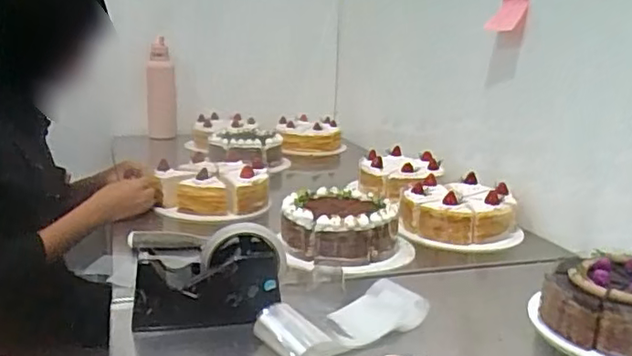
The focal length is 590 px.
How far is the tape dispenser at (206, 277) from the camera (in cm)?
64.5
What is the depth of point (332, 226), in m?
0.838
